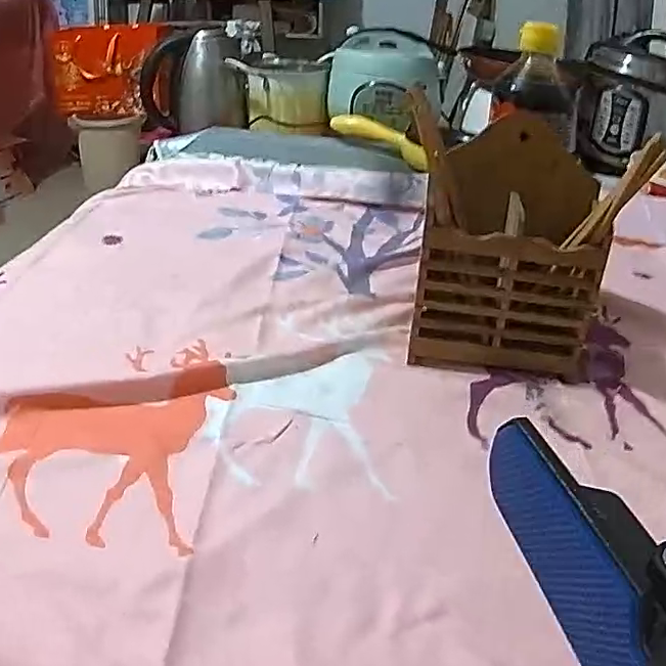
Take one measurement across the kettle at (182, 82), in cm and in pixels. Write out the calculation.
Physical size ≈ 19.2 cm
Endpoints: (140, 87), (237, 76)
Apparent size = √((237 − 140)² + (87 − 76)²) = 98 px
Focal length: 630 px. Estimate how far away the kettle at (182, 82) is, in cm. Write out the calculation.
Distance = focal length × physical size ÷ apparent size = 630 × 19.2 ÷ 98 = 123.4 cm
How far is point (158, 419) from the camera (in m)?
0.42
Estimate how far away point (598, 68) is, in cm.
100.5
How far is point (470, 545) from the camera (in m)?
0.32
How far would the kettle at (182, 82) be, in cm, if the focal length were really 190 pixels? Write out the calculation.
Distance = focal length × physical size ÷ apparent size = 190 × 19.2 ÷ 98 = 37.2 cm
